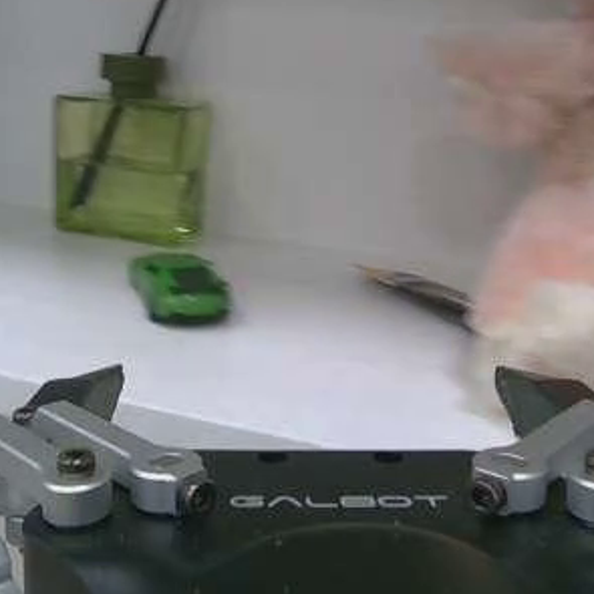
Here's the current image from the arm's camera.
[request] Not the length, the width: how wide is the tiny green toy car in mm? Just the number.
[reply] 46
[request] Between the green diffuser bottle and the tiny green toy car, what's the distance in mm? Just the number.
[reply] 151
